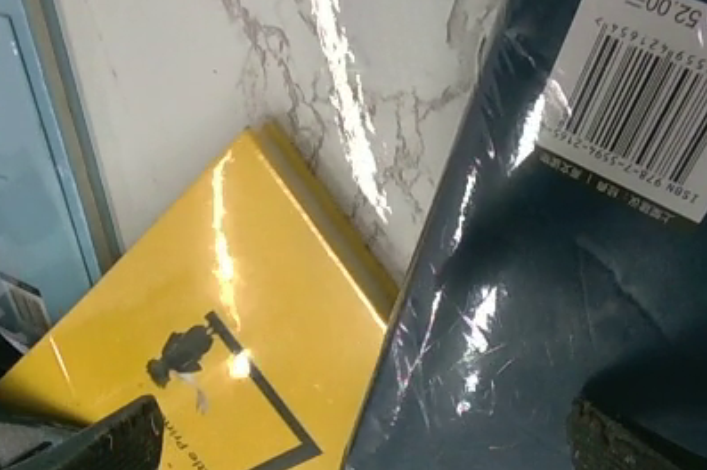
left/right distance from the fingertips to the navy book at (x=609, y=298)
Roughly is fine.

5 centimeters to the right

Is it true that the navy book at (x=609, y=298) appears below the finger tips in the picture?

no

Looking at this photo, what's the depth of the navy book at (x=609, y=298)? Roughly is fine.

13 centimeters

